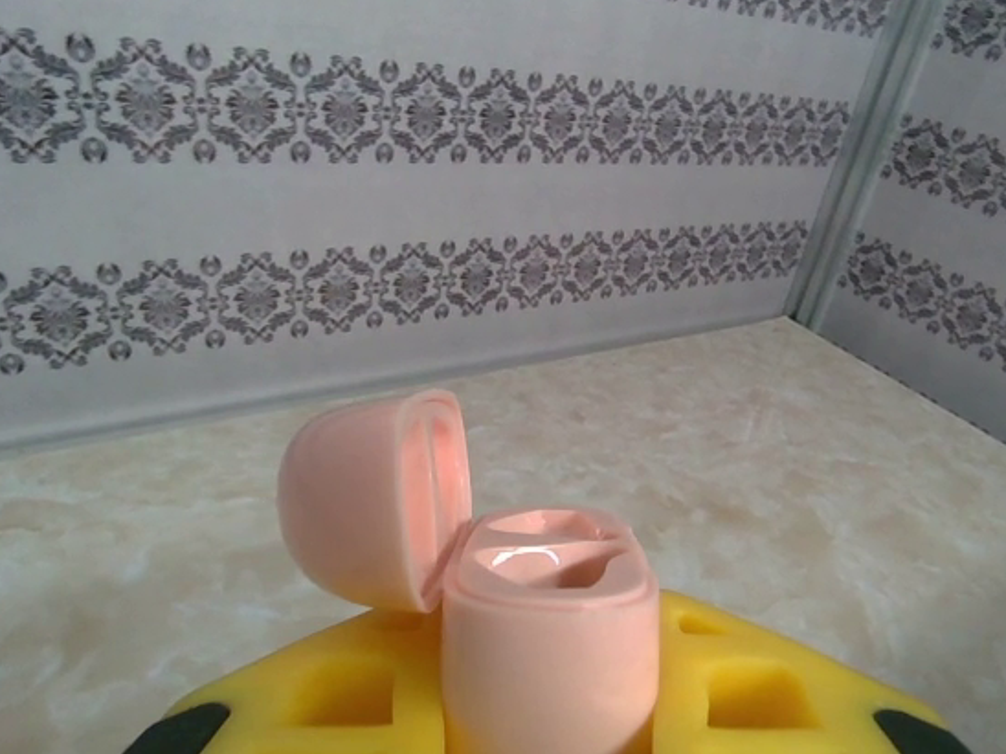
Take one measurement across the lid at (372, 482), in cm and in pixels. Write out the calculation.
True size ≈ 2.0 cm
Edges: (365, 403), (384, 608)
Apparent size = √((384 − 365)² + (608 − 403)²) = 206 px
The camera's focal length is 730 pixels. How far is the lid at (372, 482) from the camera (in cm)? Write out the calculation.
Depth = focal length × true size / apparent size = 730 × 2.0 / 206 = 7.1 cm
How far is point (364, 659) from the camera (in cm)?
7.1
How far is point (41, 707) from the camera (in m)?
0.31
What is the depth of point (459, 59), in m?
0.51
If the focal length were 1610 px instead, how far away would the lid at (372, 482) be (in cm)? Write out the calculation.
Depth = focal length × true size / apparent size = 1610 × 2.0 / 206 = 15.6 cm
